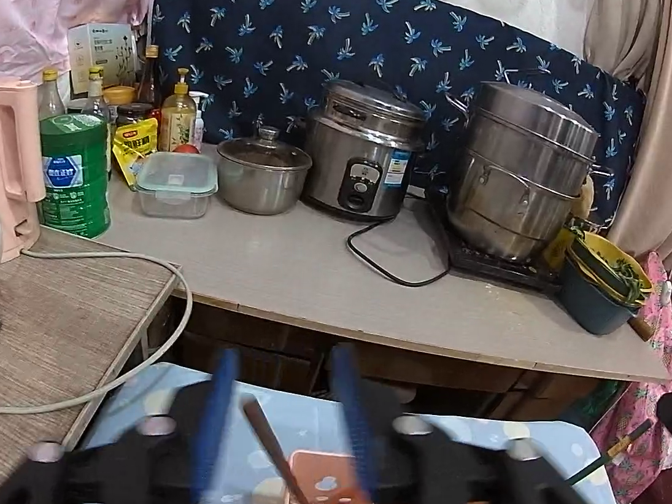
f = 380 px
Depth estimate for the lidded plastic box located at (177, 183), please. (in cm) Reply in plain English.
Measured from the camera, the lidded plastic box located at (177, 183) is 64.1 cm away.
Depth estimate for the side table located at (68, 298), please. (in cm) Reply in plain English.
Measured from the camera, the side table located at (68, 298) is 41.0 cm away.
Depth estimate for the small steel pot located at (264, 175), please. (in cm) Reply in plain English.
Measured from the camera, the small steel pot located at (264, 175) is 69.3 cm away.
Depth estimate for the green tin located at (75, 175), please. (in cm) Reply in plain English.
Measured from the camera, the green tin located at (75, 175) is 49.5 cm away.
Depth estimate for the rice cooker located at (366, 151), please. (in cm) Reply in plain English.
Measured from the camera, the rice cooker located at (366, 151) is 69.2 cm away.
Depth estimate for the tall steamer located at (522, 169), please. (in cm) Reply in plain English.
Measured from the camera, the tall steamer located at (522, 169) is 57.0 cm away.
